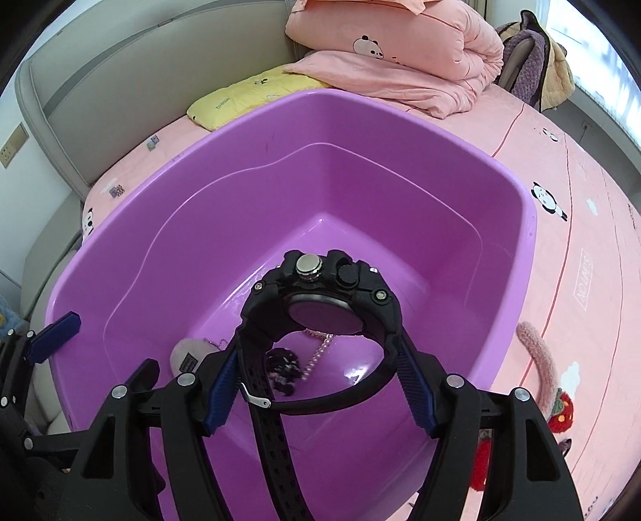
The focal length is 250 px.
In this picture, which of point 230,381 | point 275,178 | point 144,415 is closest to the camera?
point 144,415

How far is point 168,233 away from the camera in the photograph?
0.623 ft

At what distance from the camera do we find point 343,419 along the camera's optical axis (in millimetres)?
219

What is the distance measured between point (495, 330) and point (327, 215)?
291 mm

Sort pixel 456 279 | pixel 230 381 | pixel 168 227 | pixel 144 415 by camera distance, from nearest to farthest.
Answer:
pixel 144 415 < pixel 230 381 < pixel 168 227 < pixel 456 279

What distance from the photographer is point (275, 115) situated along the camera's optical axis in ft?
0.661

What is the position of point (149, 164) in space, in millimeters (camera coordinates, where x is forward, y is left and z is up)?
(482, 455, 287)

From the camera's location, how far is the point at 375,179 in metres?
0.255

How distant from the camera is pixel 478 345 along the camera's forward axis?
97mm

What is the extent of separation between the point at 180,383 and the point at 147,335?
0.688 ft

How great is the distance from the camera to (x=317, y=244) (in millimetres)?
338

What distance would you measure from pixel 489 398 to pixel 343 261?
0.076 m

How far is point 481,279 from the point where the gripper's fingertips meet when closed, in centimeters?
11.8

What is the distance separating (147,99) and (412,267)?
2.798 feet

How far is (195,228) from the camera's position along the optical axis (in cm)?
21.4

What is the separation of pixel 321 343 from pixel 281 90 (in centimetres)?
68.5

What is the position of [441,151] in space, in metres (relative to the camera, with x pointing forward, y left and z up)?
(0.178, -0.104, 0.106)

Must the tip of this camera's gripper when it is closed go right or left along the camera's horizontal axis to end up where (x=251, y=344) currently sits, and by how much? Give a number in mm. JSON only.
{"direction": "left", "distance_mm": 31}

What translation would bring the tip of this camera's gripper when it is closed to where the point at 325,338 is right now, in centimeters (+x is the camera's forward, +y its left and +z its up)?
(14.7, -0.2, -3.9)

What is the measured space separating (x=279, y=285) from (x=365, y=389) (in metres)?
0.051

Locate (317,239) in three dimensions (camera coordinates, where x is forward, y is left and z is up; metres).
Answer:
(0.342, 0.006, 0.047)

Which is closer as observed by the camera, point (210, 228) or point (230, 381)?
point (230, 381)

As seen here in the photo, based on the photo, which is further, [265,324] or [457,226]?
[457,226]

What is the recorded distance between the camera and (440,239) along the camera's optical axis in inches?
9.53

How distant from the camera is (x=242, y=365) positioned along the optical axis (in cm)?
8.8

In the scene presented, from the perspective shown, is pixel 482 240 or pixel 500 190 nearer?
pixel 500 190

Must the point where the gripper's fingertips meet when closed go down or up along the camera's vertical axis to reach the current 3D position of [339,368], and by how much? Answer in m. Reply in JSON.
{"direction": "down", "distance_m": 0.070}
